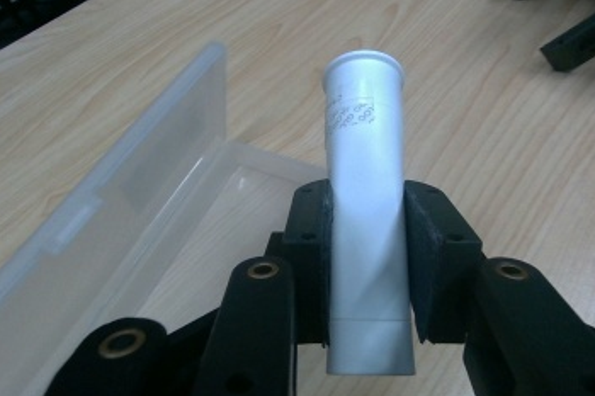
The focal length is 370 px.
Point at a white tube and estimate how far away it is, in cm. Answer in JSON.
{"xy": [364, 192], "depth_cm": 9.5}
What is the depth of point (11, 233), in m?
0.211
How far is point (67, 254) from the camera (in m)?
0.113
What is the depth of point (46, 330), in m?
0.134
